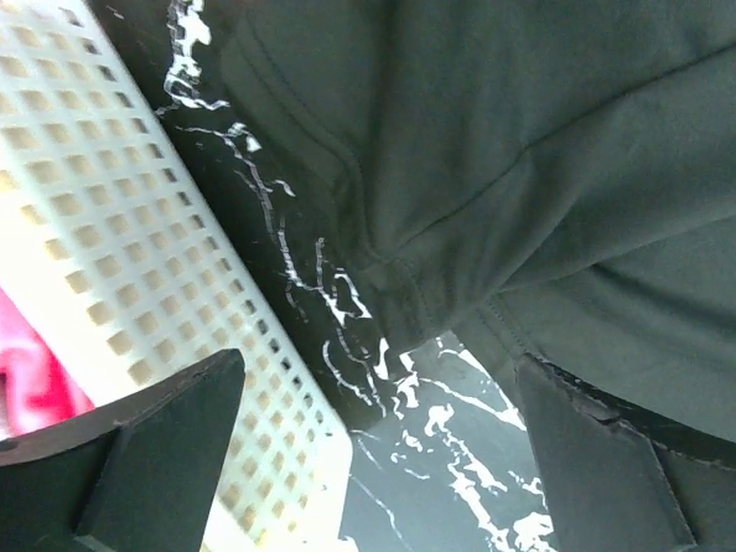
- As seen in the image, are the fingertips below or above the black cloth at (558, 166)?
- In the image, the fingertips are below the black cloth at (558, 166).
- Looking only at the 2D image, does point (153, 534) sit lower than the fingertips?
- Yes.
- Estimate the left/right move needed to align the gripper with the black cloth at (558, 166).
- Should be 5.8 cm right.
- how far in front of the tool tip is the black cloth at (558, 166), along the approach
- 5.3 cm along the approach axis.
